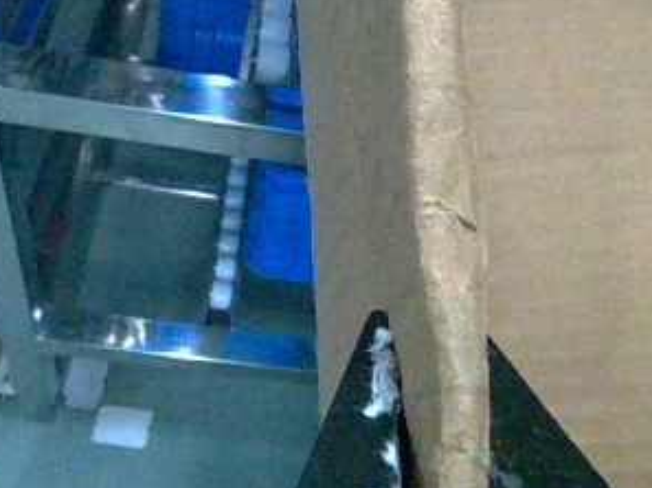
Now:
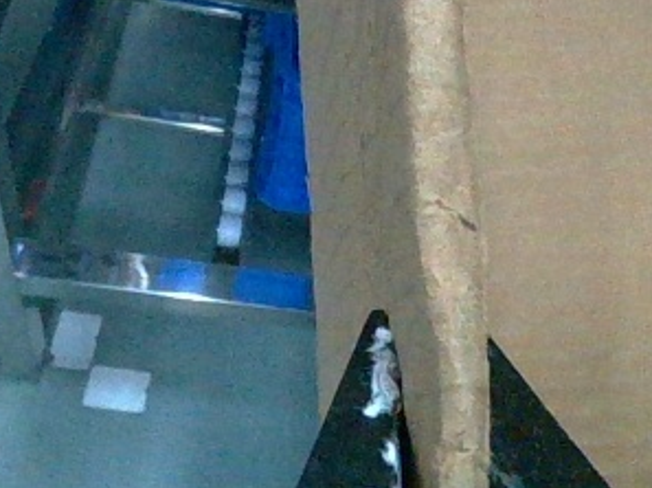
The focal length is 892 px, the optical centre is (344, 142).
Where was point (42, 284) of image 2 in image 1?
[56, 345]
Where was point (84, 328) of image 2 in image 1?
[92, 373]
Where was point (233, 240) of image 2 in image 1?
[224, 304]
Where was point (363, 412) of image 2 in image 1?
on the gripper
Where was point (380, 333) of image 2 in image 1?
on the gripper
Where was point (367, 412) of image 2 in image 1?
on the gripper
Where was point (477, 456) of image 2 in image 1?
on the gripper
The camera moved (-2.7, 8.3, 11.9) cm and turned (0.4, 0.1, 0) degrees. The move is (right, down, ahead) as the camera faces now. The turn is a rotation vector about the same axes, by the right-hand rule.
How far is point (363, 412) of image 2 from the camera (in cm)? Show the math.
Same point in image 1: it moves with the camera, so can't triangulate
Depth by eye: about 7.6 cm
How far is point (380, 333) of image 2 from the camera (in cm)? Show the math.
Same point in image 1: it moves with the camera, so can't triangulate
Depth by eye: about 8.6 cm
